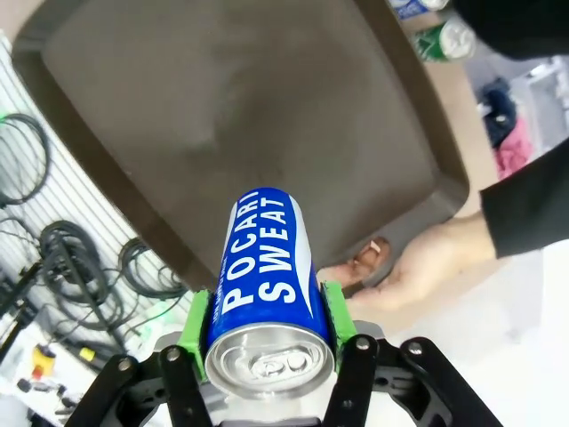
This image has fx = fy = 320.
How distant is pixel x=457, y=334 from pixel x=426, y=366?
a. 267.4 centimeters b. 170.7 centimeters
b

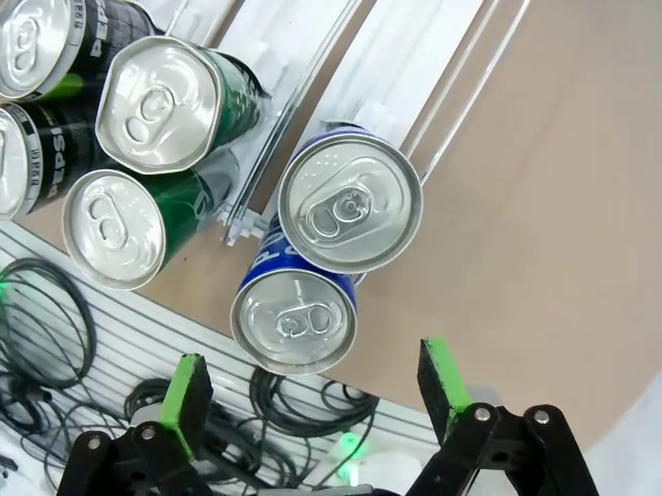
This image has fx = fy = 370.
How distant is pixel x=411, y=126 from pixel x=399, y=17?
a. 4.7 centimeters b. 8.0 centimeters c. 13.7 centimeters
b

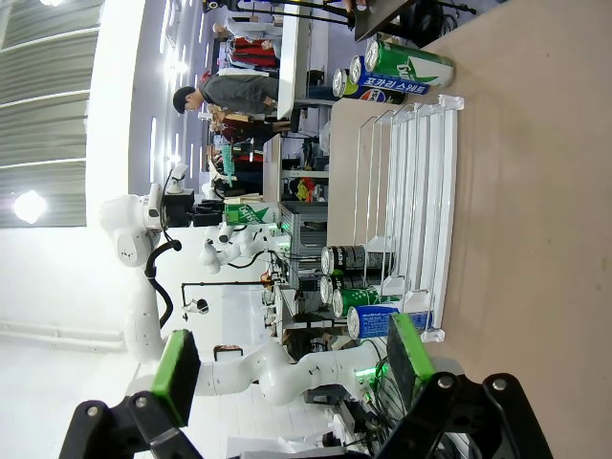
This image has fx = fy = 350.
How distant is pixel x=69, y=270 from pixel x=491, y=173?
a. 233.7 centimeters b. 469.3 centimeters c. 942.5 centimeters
b

